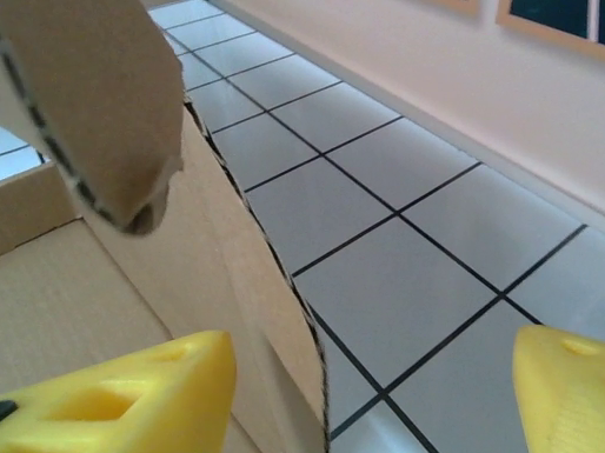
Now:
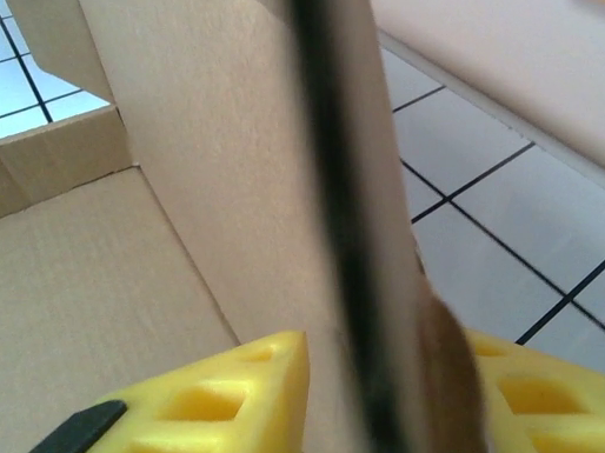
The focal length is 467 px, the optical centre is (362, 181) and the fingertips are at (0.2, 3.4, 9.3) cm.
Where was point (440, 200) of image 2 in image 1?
[390, 214]
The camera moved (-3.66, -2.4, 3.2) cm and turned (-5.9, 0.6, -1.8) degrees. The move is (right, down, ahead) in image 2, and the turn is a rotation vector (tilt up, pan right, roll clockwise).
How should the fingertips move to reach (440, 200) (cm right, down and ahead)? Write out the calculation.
Match in image 1: (390, 214)
Lens distortion: small
Corrected for the turn = (390, 214) rotated by (5.9, -0.6, 1.8) degrees = (385, 167)
Parallax in x = 385 - 440 = -55 px
Pixels from centre = 385 - 362 = 23 px
Depth = (focal length * move right - pixels from centre * move ahead) / parallax = (467 * (-3.66) - 23 * 3.2) / (-55) = (-1709.22 - 73.6) / (-55) = -1782.82 / (-55) = 32.4 cm
Right of the camera = (x - centre x) * depth / focal length = (440 - 362) * 32.4 / 467 = 5.4 cm
Down from the camera = (y - centre y) * depth / focal length = (200 - 181) * 32.4 / 467 = 1.3 cm
Offset = (right, down, depth) - fingertips = (5.4, 1.3, 32.4) - (0.2, 3.4, 9.3) = (5.2, -2.1, 23.1) cm
Between the fingers? no
